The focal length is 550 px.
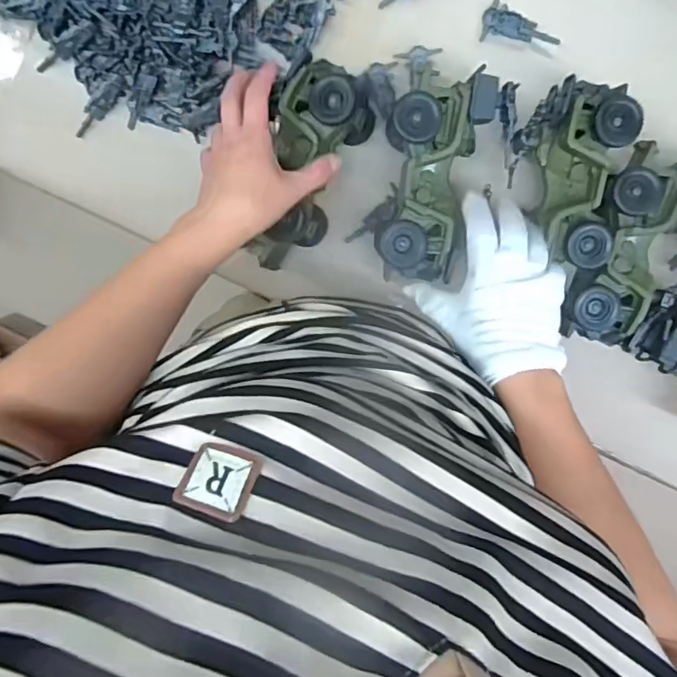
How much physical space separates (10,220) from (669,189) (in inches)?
55.41

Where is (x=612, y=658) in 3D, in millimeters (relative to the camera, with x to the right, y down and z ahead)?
(109, 126, 220)

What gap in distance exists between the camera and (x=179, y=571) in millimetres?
177

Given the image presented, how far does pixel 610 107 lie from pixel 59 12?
20.58 inches

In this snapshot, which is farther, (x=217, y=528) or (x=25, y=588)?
(x=217, y=528)

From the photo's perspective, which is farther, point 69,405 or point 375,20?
point 375,20

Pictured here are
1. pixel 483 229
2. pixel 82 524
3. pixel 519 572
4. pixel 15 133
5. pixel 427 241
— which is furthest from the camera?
pixel 15 133

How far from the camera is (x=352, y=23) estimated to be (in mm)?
529

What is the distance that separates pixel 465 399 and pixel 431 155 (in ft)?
0.795

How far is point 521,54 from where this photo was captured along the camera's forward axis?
20.61 inches

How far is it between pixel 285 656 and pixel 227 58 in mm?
513

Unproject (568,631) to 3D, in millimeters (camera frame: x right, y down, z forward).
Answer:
(92, 115, 220)

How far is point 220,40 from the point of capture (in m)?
0.505

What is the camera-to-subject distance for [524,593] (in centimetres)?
22.1

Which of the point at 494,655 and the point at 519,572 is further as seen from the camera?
the point at 519,572

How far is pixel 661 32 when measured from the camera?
1.687 ft

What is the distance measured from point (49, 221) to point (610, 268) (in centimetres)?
130.8

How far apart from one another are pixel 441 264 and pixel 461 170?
11.1 cm

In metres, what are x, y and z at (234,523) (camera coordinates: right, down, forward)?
(-0.036, 0.065, 0.201)

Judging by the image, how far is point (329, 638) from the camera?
0.174 meters

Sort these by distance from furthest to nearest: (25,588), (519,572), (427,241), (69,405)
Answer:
(427,241), (69,405), (519,572), (25,588)

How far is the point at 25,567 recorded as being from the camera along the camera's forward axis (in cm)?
17.8

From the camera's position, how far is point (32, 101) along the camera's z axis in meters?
0.565
